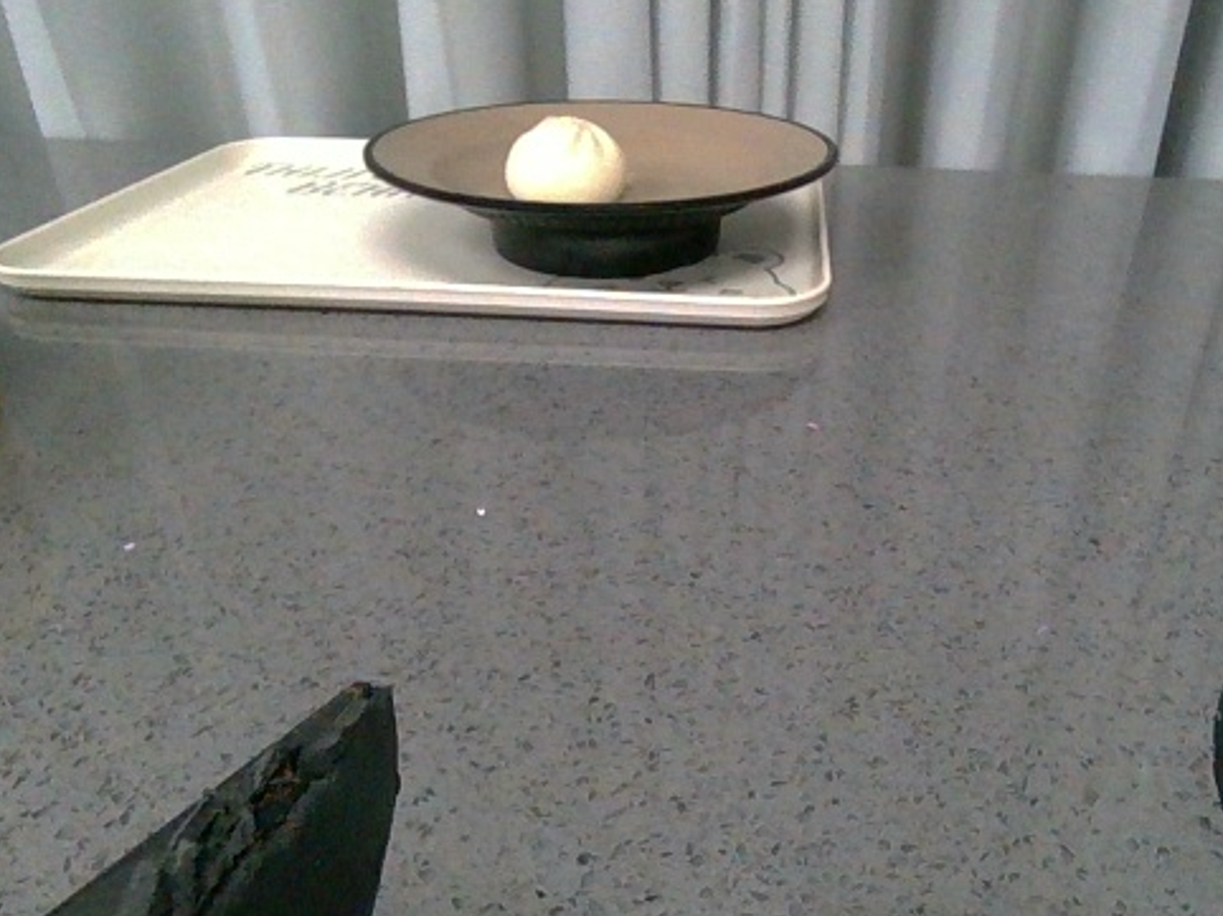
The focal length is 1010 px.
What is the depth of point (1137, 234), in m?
0.569
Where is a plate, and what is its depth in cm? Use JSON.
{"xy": [726, 150], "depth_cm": 54.6}
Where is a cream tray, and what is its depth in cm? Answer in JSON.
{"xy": [196, 237], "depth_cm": 51.8}
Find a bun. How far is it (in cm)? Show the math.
Location: (567, 158)
Endpoints: (506, 158), (622, 158)
Apparent span = 622 - 506 = 116 px
Physical span ≈ 5.4 cm
Distance from the camera = focal length * physical span / apparent span = 1010 * 5.4 / 116 = 47.0 cm
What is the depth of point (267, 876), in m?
0.075
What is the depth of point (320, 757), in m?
0.084
